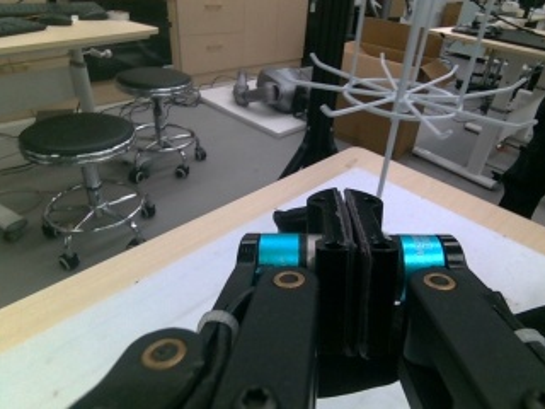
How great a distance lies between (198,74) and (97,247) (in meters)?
1.894

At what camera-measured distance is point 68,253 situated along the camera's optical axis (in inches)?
48.87

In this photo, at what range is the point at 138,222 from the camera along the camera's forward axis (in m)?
1.486

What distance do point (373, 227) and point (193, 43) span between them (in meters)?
2.953

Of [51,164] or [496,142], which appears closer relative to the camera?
[51,164]

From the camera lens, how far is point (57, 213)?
1.453 meters

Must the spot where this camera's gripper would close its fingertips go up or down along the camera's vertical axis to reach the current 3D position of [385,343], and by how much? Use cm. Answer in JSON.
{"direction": "down", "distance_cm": 2.4}

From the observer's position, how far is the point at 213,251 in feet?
1.439

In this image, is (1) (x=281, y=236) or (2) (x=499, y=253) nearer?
(1) (x=281, y=236)

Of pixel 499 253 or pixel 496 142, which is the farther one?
pixel 496 142

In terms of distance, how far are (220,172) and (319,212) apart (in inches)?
69.33

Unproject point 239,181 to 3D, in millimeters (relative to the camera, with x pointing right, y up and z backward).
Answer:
(-153, 109, -1779)

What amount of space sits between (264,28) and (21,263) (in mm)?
2569

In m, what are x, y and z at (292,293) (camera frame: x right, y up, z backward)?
(0.004, -0.016, -0.068)

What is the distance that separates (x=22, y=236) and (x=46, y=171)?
0.479 m

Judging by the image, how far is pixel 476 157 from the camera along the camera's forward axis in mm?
1967

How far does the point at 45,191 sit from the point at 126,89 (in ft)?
1.821

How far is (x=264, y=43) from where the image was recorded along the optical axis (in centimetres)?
315.8

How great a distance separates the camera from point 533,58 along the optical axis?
1486 millimetres

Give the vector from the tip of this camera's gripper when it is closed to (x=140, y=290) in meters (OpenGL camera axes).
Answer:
(-0.152, -0.080, -0.274)

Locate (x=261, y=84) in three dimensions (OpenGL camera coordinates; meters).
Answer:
(-0.070, 0.817, -2.532)

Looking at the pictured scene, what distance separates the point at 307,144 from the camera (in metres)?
1.521

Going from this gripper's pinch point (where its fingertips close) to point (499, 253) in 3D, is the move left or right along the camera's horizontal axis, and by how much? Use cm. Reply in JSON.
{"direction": "right", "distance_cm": 27.8}

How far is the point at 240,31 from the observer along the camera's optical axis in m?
2.953

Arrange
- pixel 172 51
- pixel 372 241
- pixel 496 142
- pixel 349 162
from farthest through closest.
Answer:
1. pixel 172 51
2. pixel 496 142
3. pixel 349 162
4. pixel 372 241

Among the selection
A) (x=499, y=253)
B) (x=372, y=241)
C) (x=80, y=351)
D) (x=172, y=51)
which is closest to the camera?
(x=372, y=241)

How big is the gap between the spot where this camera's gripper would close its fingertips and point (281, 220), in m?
0.040
